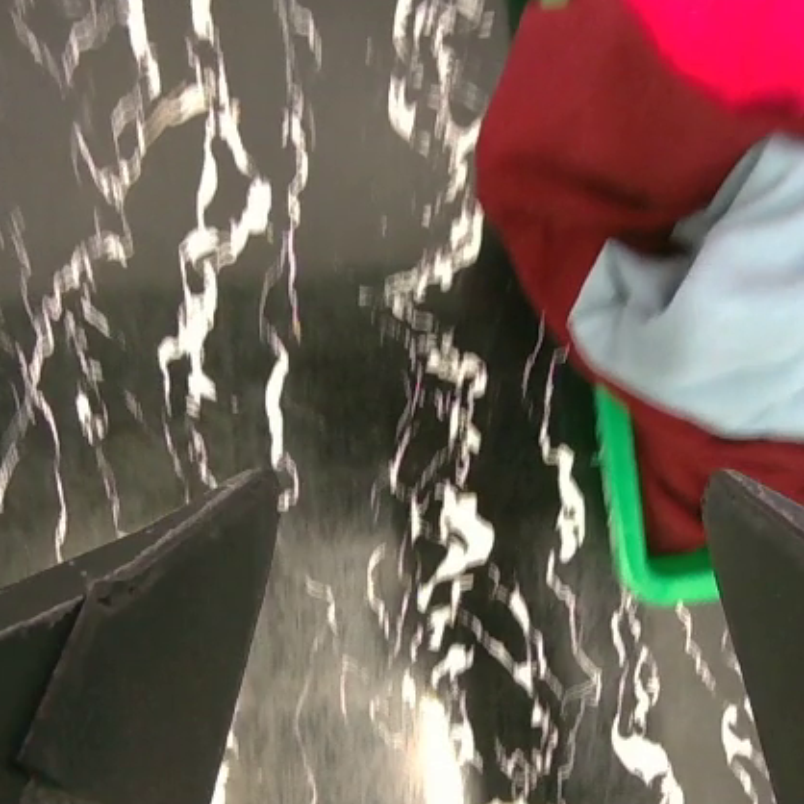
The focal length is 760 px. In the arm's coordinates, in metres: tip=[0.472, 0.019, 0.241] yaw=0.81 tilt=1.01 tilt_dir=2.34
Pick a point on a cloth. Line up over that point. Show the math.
Cloth: pixel (601, 147)
Spot straight below the gripper: (465, 495)
Error right in the image ≈ 0.048 m
Error up in the image ≈ 0.127 m
Image right, in the arm's axes = (cos(yaw), sin(yaw)) = (cos(0.81), sin(0.81)) = (0.689, 0.724)
Image up, in the arm's axes = (-sin(yaw), cos(yaw)) = (-0.724, 0.689)
Move = error right · image right + error up · image up = 0.048 · (0.689, 0.724) + 0.127 · (-0.724, 0.689) = (-0.059, 0.122) m
Target = tip + move = (0.472, 0.019) + (-0.059, 0.122) = (0.413, 0.141) m
Length of the move = √((-0.059)² + 0.122²) = 0.136 m
Lined up already (within 0.02 m)? 0.136 ≥ 0.02, so no
